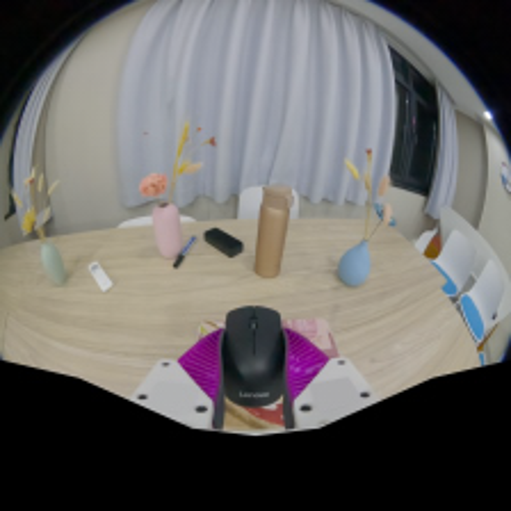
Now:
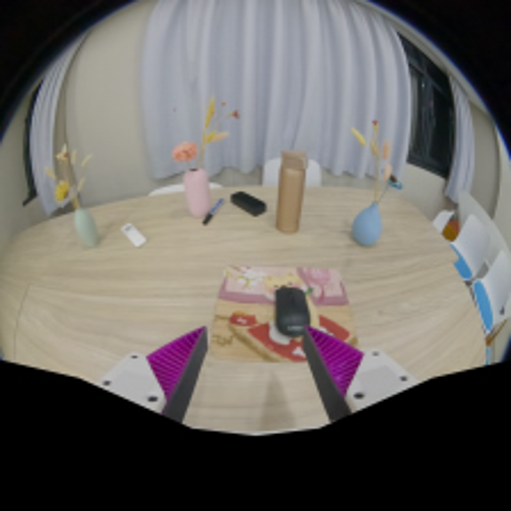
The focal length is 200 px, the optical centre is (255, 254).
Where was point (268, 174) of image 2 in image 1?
[243, 204]
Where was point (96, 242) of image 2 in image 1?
[64, 281]
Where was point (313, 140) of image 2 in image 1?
[292, 167]
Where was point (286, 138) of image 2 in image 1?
[263, 165]
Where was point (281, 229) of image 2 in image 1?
[261, 273]
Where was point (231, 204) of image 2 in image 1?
[204, 242]
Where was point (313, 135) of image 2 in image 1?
[292, 162]
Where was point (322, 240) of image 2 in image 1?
[306, 284]
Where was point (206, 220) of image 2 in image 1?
[177, 262]
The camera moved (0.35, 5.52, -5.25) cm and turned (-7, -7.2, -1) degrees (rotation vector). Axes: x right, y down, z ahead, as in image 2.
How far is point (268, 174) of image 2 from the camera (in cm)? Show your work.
Match in image 1: (243, 204)
Lens distortion: too large to triangulate
Depth by eye: about 102.0 cm
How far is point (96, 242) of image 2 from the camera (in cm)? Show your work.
Match in image 1: (64, 281)
Lens distortion: too large to triangulate
Depth by eye: about 47.9 cm
